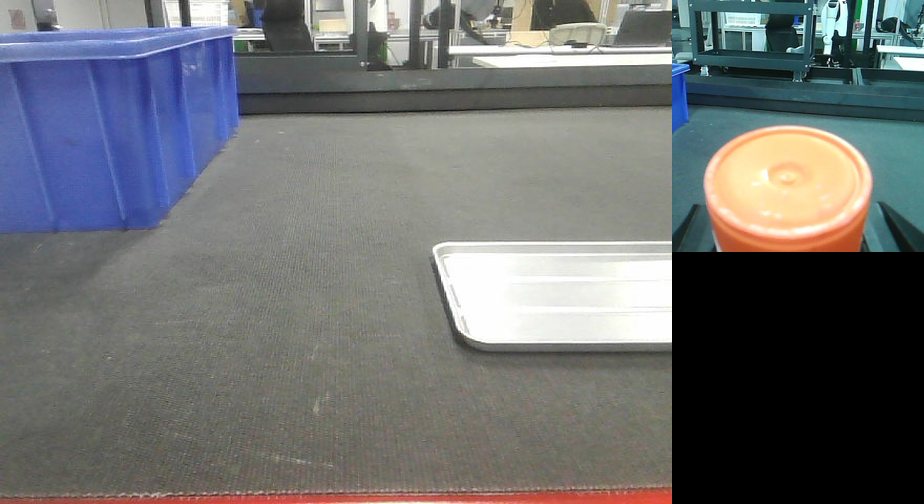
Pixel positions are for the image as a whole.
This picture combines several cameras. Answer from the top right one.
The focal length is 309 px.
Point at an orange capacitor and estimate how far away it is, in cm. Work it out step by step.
Location: (788, 200)
Edges: (707, 212), (867, 212)
Size in the image = 867 - 707 = 160 px
Actual size ≈ 4.3 cm
Distance from the camera = focal length * actual size / size in the image = 309 * 4.3 / 160 = 8.3 cm
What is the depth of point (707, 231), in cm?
9.6
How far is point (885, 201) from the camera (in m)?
0.59
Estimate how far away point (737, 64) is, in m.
1.76
